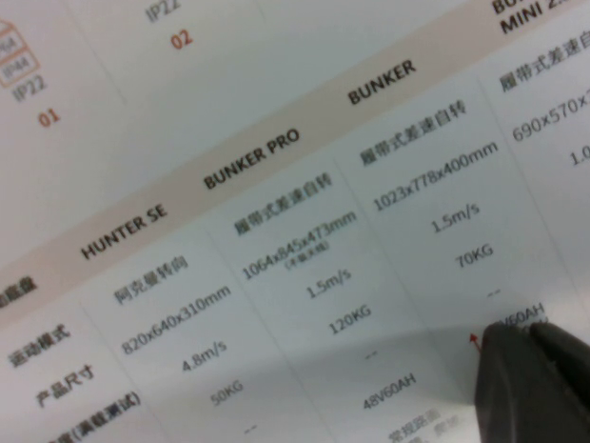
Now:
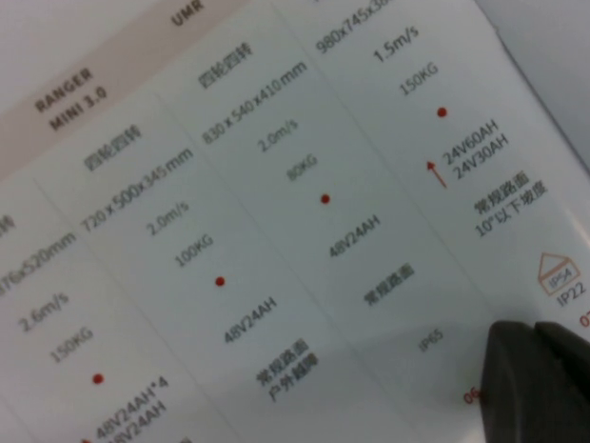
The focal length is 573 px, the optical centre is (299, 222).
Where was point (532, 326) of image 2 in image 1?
on the gripper
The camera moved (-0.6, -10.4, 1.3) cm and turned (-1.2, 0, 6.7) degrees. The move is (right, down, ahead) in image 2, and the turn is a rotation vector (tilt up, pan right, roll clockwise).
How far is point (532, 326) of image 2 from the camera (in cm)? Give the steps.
In image 1: it moves with the camera, so can't triangulate
Depth ≈ 11.8 cm
